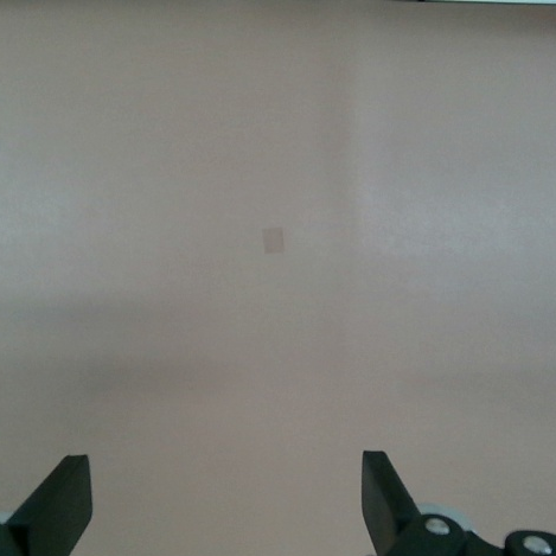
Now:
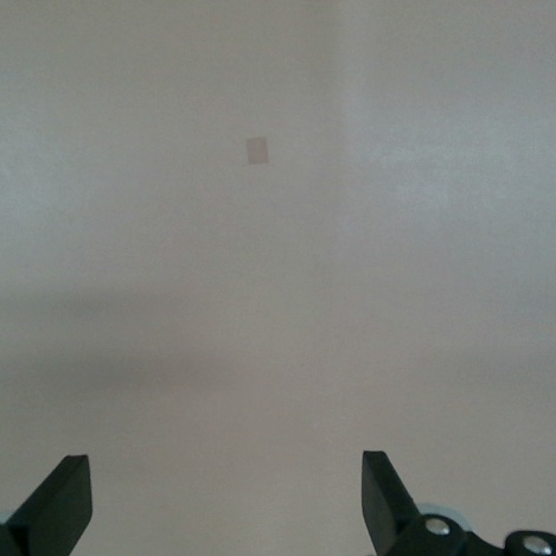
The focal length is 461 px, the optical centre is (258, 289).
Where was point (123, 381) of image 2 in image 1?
[135, 460]
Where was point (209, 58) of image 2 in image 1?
[230, 154]
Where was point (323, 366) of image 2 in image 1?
[333, 451]
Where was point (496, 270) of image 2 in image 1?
[504, 361]
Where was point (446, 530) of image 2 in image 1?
on the gripper
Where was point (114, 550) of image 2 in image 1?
out of view
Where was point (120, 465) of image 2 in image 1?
[128, 545]
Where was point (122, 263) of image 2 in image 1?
[139, 345]
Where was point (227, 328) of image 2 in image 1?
[239, 411]
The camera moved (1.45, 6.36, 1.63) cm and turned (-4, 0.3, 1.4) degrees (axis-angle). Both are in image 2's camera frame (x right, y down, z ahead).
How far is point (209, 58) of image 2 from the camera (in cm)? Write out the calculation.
In image 1: (230, 154)
Lens distortion: small
With the camera's turn undone = (230, 154) rotated by (4, -0.3, -1.4) degrees = (223, 119)
Shift in y = 119 − 58 = 61 px
Pixels from centre = 119 − 289 = -170 px
Depth = (focal length × move down − pixels from centre × move ahead) ÷ shift = (461 × 6.36 − (-170) × 1.63) ÷ 61 = (2931.96 − (-277.1)) ÷ 61 = 3209.06 ÷ 61 = 52.6 cm
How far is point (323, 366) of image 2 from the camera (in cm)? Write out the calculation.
In image 1: (333, 451)
Lens distortion: small
With the camera's turn undone = (333, 451) rotated by (4, -0.3, -1.4) degrees = (332, 414)
Shift in y = 414 − 366 = 48 px
Pixels from centre = 414 − 289 = 125 px
Depth = (focal length × move down − pixels from centre × move ahead) ÷ shift = (461 × 6.36 − 125 × 1.63) ÷ 48 = (2931.96 − 203.75) ÷ 48 = 2728.21 ÷ 48 = 56.8 cm
